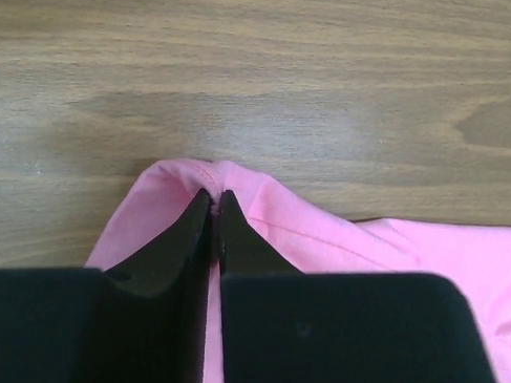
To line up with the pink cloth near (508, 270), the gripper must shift right.
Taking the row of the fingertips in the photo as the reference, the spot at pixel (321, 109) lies above it.
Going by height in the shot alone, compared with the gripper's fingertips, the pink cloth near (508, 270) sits lower.
